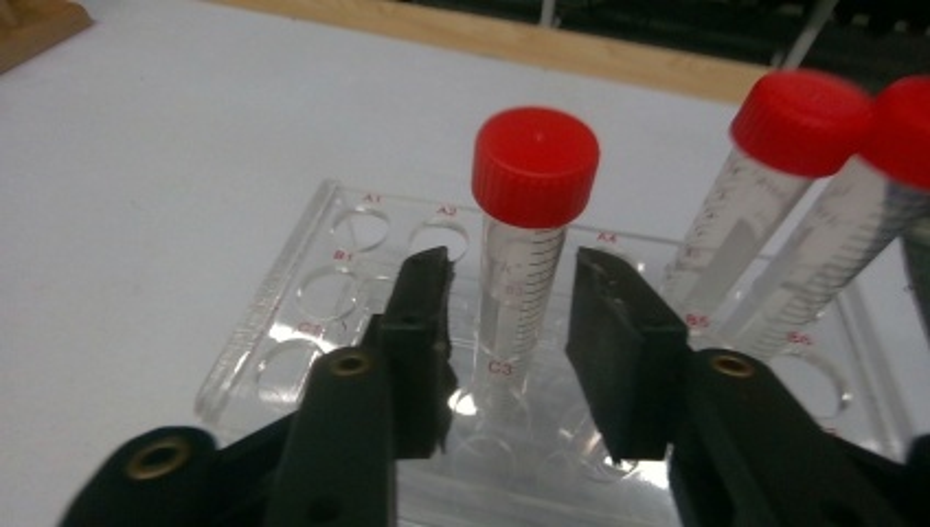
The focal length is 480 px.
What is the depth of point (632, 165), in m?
0.267
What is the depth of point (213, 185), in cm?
25.4
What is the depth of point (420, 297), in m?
0.083
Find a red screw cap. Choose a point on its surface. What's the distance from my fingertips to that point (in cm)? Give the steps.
Where the fingertips would meet: pixel (501, 290), depth: about 11.2 cm
Red screw cap: pixel (896, 148), depth: about 8.5 cm
Ahead = object depth - fingertip depth = 8.5 - 11.2 = -2.7 cm
Right of the fingertips: about 6.8 cm
Down from the fingertips: about -2.7 cm
Total distance = sqrt(ahead^2 + right^2 + down^2) = sqrt((-2.7)^2 + 6.8^2 + (-2.7)^2) = 7.8 cm
